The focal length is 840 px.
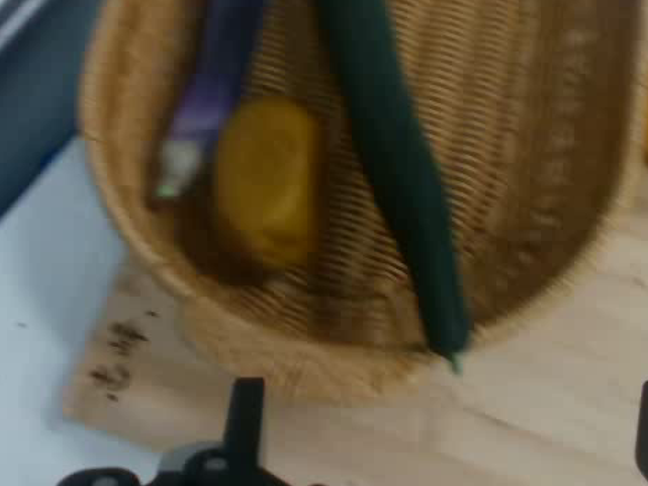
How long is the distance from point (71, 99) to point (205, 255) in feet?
1.299

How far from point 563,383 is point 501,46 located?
0.634 feet

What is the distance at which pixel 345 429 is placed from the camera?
0.411 m

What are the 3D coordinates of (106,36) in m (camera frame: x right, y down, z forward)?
(-0.105, -0.099, 0.407)

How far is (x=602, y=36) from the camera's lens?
1.501ft

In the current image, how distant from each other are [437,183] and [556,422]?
13.2 centimetres

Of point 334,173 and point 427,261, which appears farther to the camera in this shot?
point 334,173

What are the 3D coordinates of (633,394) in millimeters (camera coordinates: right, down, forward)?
(152, 75, 418)

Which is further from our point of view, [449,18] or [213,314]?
[449,18]

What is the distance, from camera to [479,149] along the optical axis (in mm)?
461

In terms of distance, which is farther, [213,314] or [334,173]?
[334,173]

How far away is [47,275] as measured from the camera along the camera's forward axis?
1.458 ft

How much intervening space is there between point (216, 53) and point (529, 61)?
0.575ft

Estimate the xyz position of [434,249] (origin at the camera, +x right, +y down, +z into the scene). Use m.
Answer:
(0.049, 0.003, 0.374)

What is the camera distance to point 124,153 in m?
0.413

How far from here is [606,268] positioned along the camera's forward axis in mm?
442

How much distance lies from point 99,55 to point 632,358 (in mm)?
301

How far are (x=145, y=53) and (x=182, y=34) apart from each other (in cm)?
3.5

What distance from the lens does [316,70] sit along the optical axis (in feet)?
1.563

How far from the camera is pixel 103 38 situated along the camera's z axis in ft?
1.332

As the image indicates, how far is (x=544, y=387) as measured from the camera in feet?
1.375
